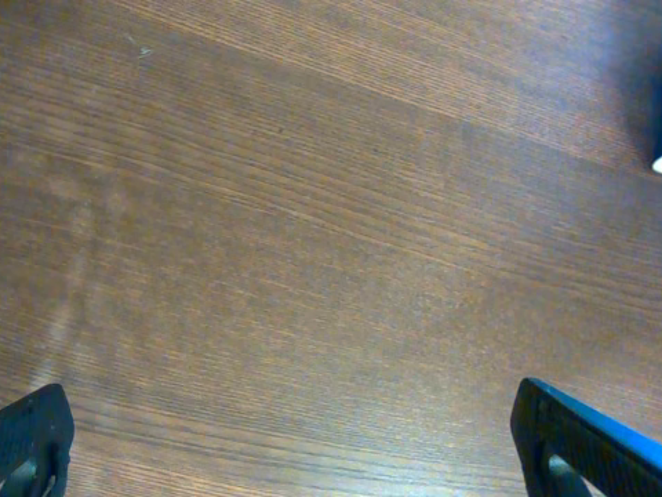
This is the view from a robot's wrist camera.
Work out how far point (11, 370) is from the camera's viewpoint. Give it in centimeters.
26.1 cm

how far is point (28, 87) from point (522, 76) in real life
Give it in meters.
0.347 m

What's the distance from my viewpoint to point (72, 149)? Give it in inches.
10.9 in

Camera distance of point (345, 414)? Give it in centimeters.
30.1 cm

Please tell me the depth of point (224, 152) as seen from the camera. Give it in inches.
11.7 in

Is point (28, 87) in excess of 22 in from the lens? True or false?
false

